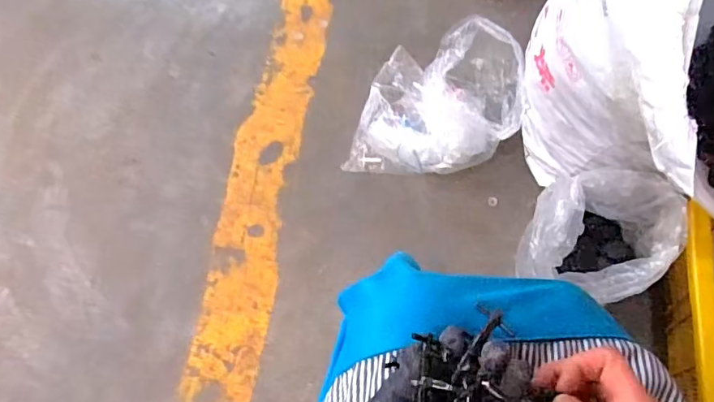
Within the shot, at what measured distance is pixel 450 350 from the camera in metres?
0.352

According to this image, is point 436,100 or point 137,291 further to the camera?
point 137,291

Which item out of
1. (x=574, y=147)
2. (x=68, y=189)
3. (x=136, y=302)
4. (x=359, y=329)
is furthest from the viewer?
(x=68, y=189)

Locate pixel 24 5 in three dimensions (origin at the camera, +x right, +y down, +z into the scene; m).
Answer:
(-0.795, -0.477, 1.390)

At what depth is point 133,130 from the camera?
47.40 inches

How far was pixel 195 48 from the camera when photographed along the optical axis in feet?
4.148

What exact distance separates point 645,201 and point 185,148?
2.995 ft

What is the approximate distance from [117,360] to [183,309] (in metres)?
0.136

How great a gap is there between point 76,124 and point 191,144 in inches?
10.70

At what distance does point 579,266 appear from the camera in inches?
32.00

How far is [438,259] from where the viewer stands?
94.8cm

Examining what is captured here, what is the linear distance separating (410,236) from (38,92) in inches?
36.96

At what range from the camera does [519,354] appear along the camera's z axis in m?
0.429

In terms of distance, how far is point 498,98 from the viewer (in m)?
0.974

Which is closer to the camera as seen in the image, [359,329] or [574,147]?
[359,329]

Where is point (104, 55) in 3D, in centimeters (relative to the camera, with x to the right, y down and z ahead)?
(-57.2, -33.6, 129.4)

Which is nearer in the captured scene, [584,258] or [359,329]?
[359,329]

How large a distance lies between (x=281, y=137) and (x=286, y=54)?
0.204 m

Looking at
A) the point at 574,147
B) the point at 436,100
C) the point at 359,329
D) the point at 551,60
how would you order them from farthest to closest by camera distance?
1. the point at 436,100
2. the point at 574,147
3. the point at 551,60
4. the point at 359,329

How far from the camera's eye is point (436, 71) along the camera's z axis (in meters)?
0.925

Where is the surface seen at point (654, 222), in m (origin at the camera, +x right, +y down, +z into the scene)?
(0.394, 0.028, 0.641)

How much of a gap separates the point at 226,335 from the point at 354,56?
24.80 inches

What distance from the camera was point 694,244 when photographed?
0.587m
